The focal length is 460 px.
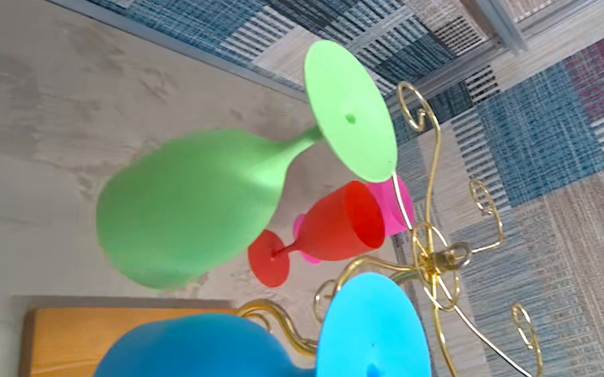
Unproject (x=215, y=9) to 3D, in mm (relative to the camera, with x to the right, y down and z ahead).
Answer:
(-113, -237, 673)

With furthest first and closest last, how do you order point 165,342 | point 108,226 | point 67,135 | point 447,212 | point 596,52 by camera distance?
point 447,212 > point 596,52 > point 67,135 > point 108,226 > point 165,342

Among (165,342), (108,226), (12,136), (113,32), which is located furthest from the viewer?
(113,32)

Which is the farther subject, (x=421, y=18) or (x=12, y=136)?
(x=421, y=18)

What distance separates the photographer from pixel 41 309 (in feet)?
1.389

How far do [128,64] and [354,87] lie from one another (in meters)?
0.440

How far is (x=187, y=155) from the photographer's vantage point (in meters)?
0.270

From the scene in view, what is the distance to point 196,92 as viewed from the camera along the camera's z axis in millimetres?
667

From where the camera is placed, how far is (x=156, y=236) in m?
0.277

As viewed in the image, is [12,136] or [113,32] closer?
[12,136]

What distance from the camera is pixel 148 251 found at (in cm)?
28.3

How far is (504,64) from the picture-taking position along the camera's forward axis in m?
0.878

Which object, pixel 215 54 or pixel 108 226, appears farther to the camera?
pixel 215 54

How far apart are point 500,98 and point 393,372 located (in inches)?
32.24

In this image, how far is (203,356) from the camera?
24.0 cm

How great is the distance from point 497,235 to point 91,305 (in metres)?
0.690

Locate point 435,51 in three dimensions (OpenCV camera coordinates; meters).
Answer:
(0.267, -0.260, 0.875)

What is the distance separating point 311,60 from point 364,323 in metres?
0.113

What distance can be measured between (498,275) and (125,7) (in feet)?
2.434

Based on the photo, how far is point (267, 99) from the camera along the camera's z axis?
30.75 inches

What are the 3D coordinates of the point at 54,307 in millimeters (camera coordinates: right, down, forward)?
(-201, 93, 449)

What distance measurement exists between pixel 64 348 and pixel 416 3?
0.634m

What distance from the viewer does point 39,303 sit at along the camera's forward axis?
443 millimetres
